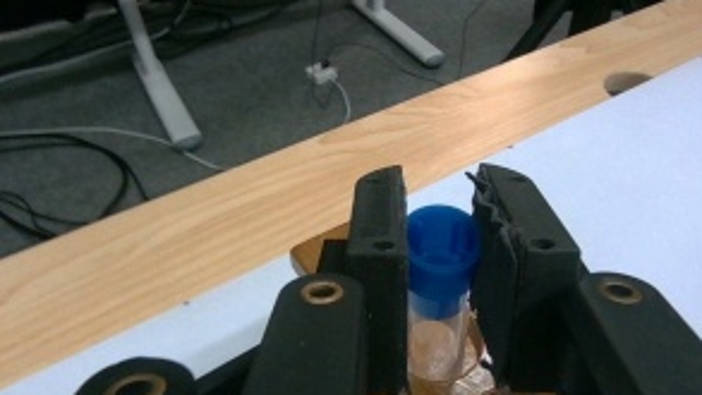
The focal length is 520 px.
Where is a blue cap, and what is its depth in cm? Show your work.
Position in the image: (442, 226)
Edges: (443, 207), (443, 317)
Apparent span = 317 − 207 = 110 px
Physical span ≈ 2.0 cm
Distance from the camera = focal length × physical span / apparent span = 520 × 2.0 / 110 = 9.5 cm
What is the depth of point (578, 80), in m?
0.404
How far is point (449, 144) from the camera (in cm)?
34.6
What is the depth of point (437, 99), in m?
0.385
